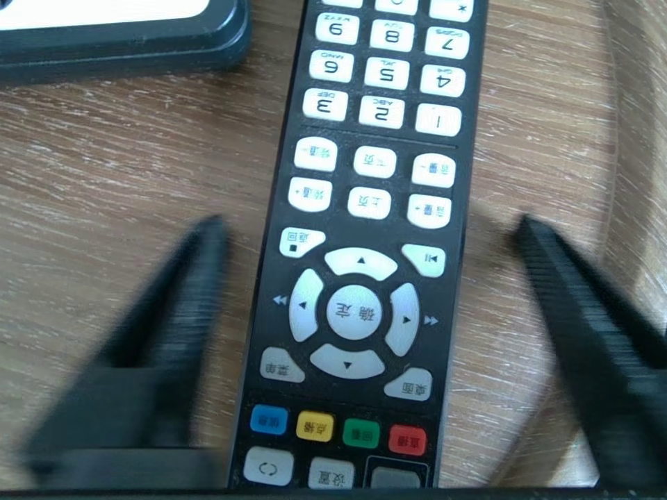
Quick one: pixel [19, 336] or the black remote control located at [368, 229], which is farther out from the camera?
pixel [19, 336]

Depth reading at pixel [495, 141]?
151 mm

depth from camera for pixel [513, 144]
150 mm

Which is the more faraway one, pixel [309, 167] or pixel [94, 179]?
pixel [94, 179]

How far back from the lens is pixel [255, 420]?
111 mm

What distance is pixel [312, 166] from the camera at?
114 mm

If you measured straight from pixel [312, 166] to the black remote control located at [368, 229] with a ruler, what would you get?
24 mm

